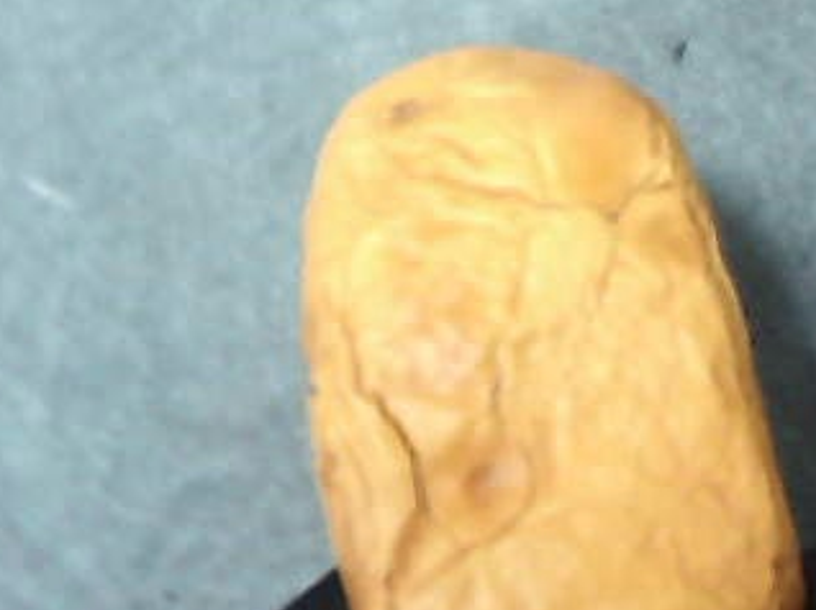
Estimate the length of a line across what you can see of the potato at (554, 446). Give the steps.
Physical size ≈ 4.2 cm
Endpoints: (321, 487), (763, 410)
Apparent size = √((763 - 321)² + (487 - 410)²) = 449 px
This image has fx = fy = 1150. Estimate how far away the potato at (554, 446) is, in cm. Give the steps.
Distance = focal length × physical size / apparent size = 1150 × 4.2 / 449 = 10.8 cm
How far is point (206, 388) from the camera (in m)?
0.165
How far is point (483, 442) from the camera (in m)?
0.103
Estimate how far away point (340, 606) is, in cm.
10.9
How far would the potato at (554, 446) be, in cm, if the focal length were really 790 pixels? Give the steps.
Distance = focal length × physical size / apparent size = 790 × 4.2 / 449 = 7.4 cm
